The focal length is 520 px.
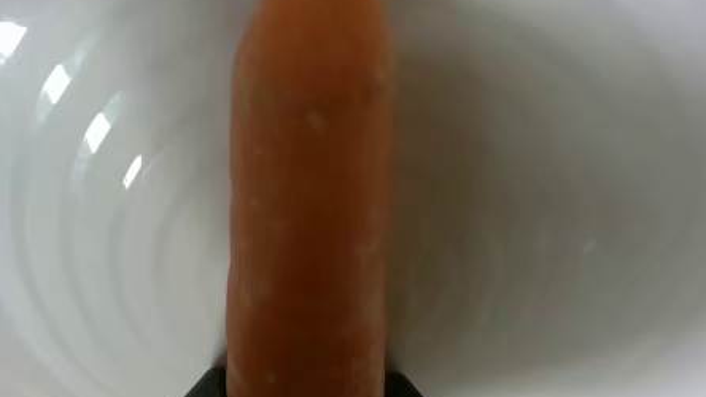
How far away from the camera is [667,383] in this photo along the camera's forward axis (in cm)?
9.7

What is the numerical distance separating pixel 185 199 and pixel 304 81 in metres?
0.026

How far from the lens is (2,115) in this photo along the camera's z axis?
6.4 cm

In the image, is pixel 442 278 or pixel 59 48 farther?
pixel 442 278

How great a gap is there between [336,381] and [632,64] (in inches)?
2.19

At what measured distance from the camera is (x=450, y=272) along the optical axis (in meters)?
0.082

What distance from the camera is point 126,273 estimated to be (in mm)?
78

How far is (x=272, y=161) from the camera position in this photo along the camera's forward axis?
0.209ft

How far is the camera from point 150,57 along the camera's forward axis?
62 millimetres

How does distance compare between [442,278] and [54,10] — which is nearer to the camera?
[54,10]

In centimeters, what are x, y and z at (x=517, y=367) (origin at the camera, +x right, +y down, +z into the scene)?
(2.9, 3.0, 9.3)

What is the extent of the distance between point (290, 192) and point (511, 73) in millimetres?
31

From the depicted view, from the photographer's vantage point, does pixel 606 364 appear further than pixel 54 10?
Yes

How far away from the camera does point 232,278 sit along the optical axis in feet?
0.244

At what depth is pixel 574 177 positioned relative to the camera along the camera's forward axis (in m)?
0.075

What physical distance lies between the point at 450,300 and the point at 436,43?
0.041 meters

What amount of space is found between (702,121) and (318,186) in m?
0.051

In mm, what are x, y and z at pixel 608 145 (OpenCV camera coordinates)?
(34, -7, 73)

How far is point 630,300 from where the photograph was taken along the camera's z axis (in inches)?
3.42

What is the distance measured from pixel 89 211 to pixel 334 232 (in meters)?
0.036

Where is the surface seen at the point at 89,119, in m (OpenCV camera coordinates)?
(-0.035, -0.010, 0.065)
